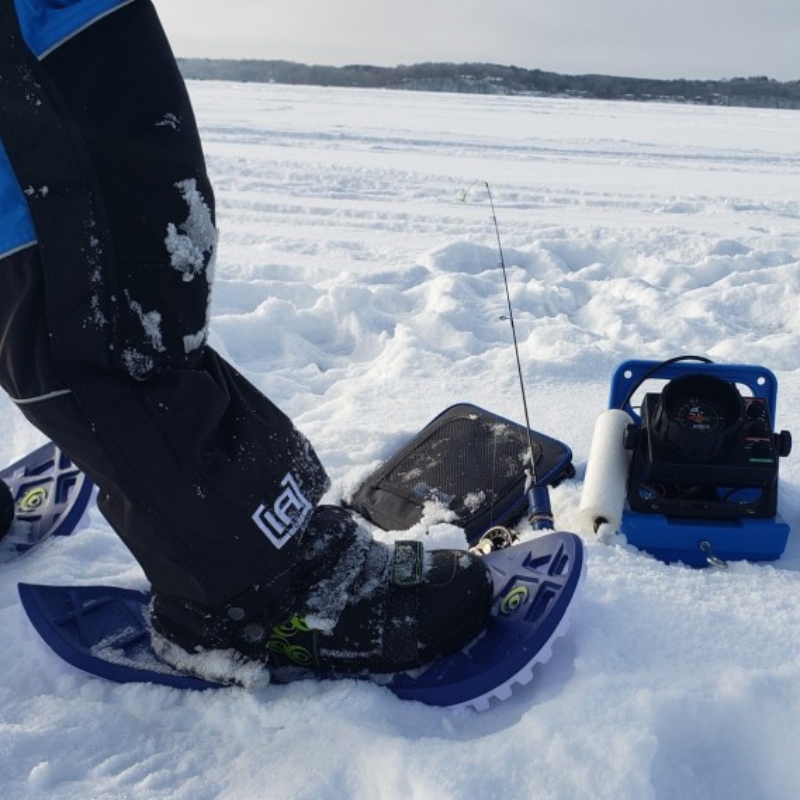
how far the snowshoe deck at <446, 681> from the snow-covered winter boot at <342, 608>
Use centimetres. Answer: 11.3
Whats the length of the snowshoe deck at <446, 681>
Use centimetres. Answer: 47.5
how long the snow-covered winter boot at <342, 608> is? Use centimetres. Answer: 30.6
